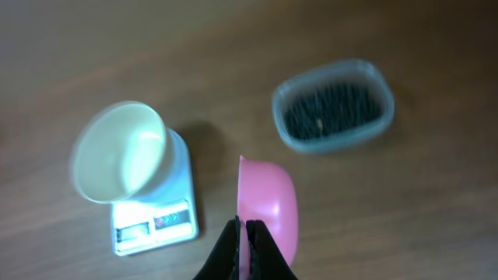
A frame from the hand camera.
measured fingertip distance to the scale at (152,221) - 37.5 centimeters
